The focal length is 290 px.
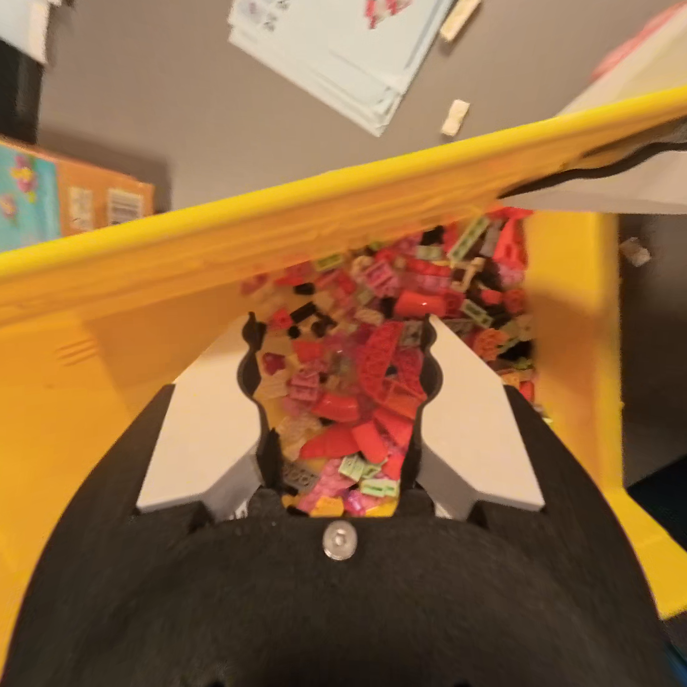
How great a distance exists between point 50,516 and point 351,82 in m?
0.279

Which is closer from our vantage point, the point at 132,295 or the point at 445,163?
the point at 445,163

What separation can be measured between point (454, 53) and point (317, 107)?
0.287ft

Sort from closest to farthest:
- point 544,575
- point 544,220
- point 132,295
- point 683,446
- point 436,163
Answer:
point 544,575, point 436,163, point 132,295, point 544,220, point 683,446

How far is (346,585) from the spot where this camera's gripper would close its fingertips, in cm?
12.0

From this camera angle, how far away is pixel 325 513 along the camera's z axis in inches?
7.72

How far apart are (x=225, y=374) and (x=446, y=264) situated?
0.487ft

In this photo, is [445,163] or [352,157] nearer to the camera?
[445,163]

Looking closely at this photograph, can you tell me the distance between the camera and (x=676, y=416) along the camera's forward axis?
196mm

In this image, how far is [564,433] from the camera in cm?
19.7

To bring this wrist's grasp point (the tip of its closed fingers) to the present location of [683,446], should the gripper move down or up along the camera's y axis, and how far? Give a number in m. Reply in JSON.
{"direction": "down", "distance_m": 0.086}

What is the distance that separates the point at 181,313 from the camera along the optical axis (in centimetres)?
16.5

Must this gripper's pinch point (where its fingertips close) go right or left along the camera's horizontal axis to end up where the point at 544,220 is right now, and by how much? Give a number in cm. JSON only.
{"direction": "right", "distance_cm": 11.5}

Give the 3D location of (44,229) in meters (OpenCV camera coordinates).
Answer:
(-0.218, -0.083, 0.211)

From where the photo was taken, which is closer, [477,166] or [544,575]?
[544,575]

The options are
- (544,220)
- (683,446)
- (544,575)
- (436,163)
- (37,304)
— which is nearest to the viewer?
(544,575)

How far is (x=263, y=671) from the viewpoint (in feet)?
0.123

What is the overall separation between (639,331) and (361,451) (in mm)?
196

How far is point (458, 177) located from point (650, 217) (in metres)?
0.165

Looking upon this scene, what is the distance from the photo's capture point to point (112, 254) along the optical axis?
6.8 centimetres

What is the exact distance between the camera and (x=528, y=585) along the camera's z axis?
0.045 m

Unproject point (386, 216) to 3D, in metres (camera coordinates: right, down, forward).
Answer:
(0.017, -0.050, 0.113)

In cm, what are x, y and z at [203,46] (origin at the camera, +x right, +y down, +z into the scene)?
(-9.9, -20.9, 20.3)

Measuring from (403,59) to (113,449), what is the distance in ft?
0.796

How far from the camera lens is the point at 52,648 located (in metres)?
0.042

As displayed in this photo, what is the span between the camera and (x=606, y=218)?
0.467ft

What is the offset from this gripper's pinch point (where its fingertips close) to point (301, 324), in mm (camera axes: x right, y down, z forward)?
(-26, 4, 21)
